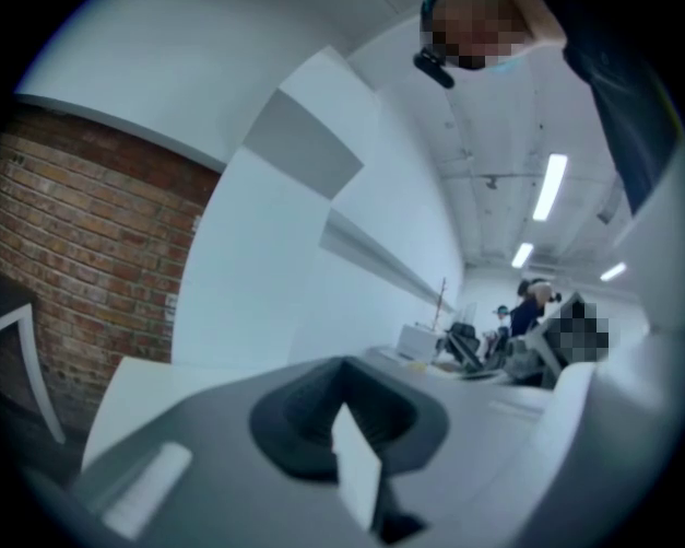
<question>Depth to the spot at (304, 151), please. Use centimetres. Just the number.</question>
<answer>47.4</answer>
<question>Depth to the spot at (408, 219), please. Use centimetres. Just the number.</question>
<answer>125.0</answer>
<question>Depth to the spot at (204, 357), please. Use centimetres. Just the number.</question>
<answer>38.8</answer>
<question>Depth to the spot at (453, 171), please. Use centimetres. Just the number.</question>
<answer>183.3</answer>
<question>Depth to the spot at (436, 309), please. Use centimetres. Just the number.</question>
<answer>277.0</answer>
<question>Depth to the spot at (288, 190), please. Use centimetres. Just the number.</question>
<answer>52.9</answer>
